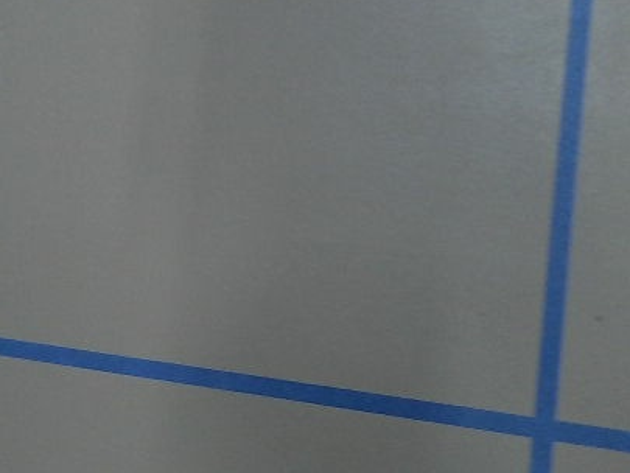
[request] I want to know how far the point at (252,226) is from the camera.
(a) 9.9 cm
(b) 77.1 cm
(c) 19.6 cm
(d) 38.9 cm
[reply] d
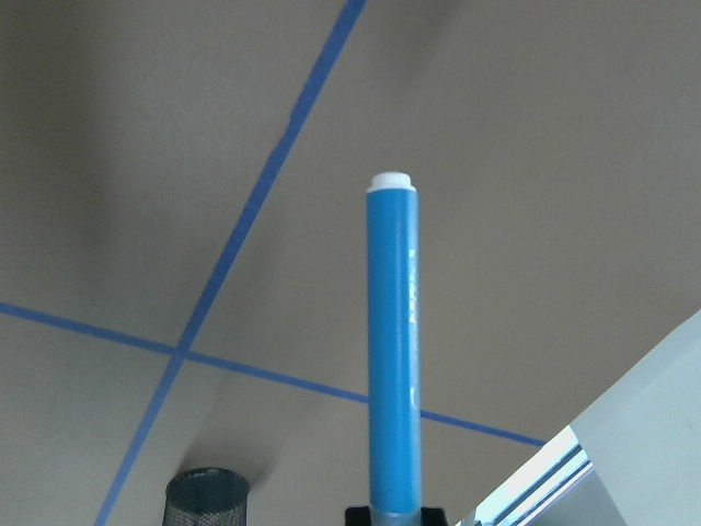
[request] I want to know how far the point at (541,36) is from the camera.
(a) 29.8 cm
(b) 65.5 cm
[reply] a
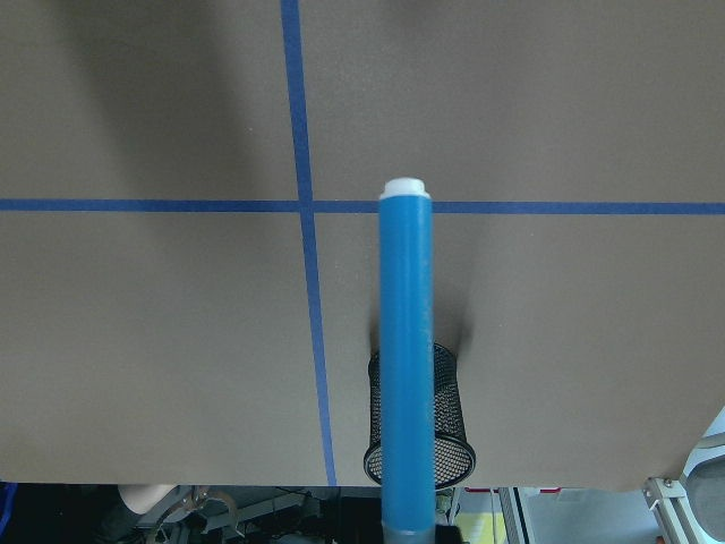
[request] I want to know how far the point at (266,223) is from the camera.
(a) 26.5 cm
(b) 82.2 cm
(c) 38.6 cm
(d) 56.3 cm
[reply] c
